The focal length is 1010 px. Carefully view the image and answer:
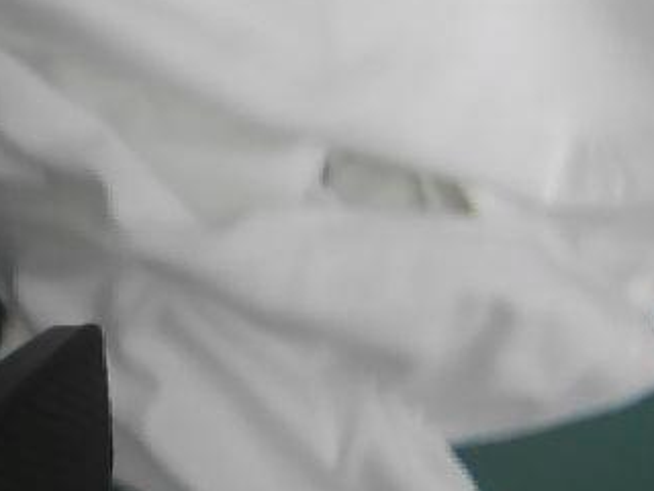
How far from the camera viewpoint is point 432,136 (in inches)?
11.21

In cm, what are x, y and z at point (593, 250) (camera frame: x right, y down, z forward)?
(7.8, 0.2, 29.4)

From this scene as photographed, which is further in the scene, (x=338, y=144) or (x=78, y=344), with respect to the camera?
(x=338, y=144)

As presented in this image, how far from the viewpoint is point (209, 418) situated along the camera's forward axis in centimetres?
28.4

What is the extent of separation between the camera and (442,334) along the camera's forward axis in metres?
0.292

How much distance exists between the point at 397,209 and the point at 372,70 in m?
0.040

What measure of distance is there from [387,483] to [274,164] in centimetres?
9.6

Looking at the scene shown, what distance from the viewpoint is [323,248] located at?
279 millimetres

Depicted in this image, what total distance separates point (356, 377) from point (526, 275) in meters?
0.057

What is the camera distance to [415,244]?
11.33 inches

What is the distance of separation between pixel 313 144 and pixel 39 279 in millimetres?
80

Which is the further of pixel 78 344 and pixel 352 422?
pixel 352 422

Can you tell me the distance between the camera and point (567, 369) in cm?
29.4

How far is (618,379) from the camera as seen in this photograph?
295 mm

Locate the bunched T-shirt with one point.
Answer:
[293, 41]

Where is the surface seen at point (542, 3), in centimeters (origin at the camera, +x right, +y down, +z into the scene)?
(6.3, -7.1, 28.6)

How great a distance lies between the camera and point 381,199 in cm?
28.7
